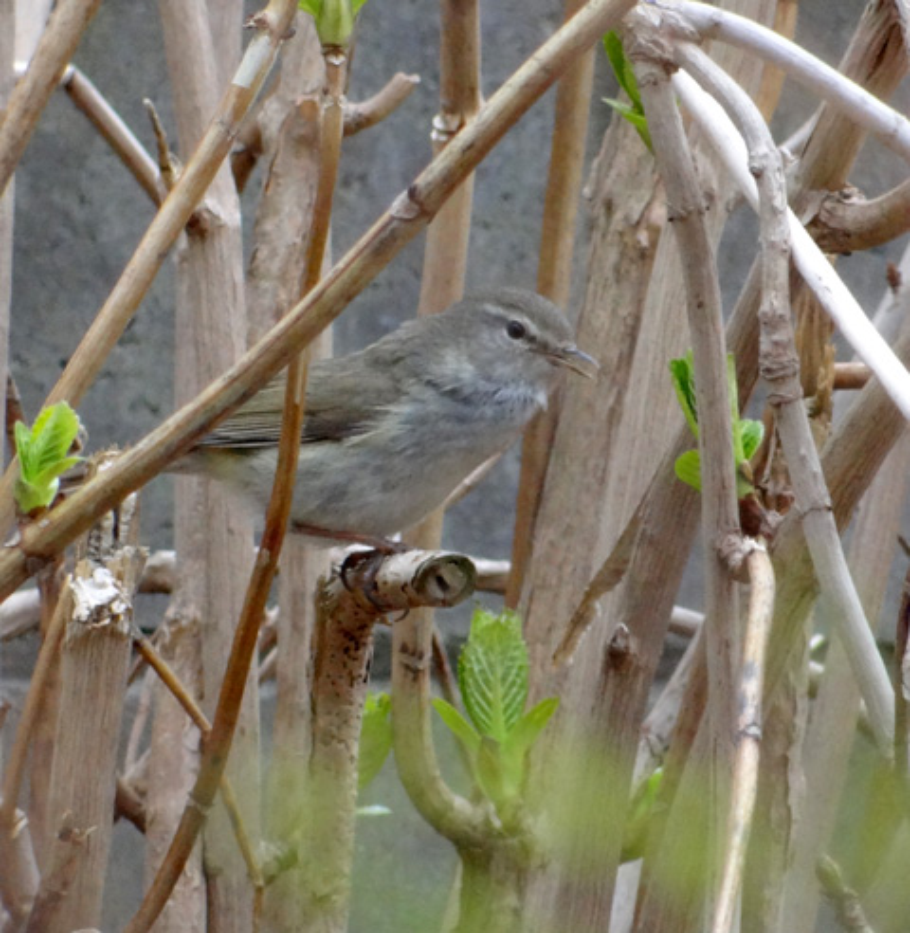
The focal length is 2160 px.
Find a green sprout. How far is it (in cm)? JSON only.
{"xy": [495, 706], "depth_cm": 47.3}
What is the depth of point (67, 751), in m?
0.434
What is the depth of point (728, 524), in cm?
38.2
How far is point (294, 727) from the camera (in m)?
0.600
